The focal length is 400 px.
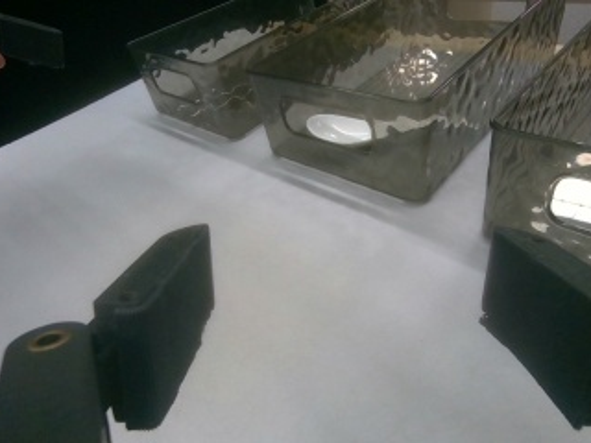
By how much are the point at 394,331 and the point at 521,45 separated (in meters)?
0.25

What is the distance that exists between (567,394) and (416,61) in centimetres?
42.8

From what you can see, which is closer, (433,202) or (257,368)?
(257,368)

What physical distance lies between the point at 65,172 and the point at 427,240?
35.7 cm

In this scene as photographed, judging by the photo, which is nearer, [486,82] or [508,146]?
[508,146]

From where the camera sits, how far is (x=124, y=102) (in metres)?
0.52

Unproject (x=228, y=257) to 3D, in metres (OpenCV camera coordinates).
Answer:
(-0.045, 0.024, 0.272)

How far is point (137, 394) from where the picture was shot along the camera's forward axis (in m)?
0.07

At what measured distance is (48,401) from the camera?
0.163ft

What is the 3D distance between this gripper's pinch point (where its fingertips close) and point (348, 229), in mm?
158

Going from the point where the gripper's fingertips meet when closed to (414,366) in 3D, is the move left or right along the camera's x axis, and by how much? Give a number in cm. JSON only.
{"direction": "right", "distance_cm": 4.4}

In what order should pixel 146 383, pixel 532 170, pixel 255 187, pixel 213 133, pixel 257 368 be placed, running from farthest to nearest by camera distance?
pixel 213 133, pixel 255 187, pixel 257 368, pixel 532 170, pixel 146 383

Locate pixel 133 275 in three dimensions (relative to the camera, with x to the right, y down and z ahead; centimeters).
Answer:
(-2.9, 1.0, 7.4)

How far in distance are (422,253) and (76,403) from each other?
21.6 cm

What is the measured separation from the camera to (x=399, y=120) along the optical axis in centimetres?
23.4

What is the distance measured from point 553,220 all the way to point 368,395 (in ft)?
0.41

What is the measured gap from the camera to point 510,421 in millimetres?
164

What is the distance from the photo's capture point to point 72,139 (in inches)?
18.14

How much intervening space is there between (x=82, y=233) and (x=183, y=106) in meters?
0.16

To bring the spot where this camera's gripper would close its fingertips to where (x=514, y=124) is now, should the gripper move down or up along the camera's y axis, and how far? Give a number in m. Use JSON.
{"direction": "up", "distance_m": 0.059}

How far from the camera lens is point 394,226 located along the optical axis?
26.1 cm

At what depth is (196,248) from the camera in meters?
0.09

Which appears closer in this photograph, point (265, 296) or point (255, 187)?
point (265, 296)

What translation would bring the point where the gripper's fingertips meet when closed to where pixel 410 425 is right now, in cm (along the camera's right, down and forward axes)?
(3.7, 8.2, 5.9)

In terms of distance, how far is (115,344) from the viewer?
65mm

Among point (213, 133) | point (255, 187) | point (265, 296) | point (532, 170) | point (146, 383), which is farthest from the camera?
point (213, 133)

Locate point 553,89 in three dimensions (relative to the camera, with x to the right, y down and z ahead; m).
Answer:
(0.160, -0.082, 0.241)
